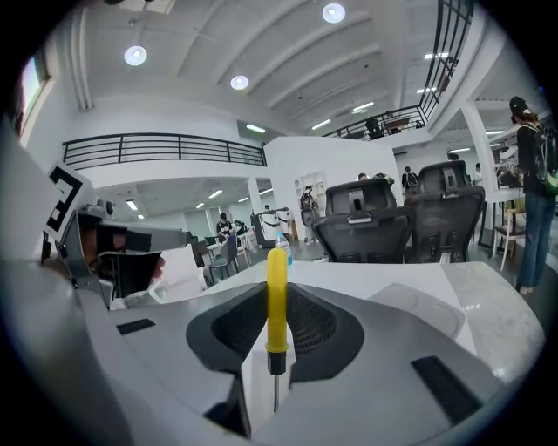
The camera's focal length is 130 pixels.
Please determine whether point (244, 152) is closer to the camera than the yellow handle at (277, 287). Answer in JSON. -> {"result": false}
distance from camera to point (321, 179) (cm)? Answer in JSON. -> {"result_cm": 336.3}
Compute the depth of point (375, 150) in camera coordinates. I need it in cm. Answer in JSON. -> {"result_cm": 248.6}
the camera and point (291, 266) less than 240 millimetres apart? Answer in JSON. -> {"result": false}
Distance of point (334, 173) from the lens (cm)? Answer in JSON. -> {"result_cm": 314.7}
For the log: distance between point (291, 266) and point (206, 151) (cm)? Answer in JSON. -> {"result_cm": 399.6}
